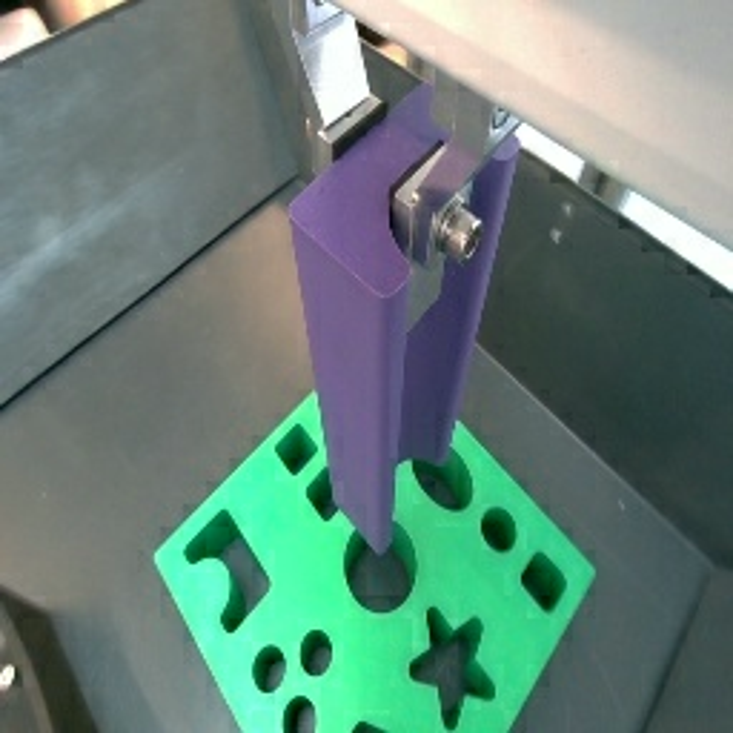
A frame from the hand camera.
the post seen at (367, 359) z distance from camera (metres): 0.13
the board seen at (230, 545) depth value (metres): 0.37
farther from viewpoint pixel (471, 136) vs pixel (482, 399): pixel (482, 399)
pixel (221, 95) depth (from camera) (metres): 0.52
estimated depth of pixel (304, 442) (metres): 0.38
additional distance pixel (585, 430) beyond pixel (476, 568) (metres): 0.09
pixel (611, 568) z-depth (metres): 0.37
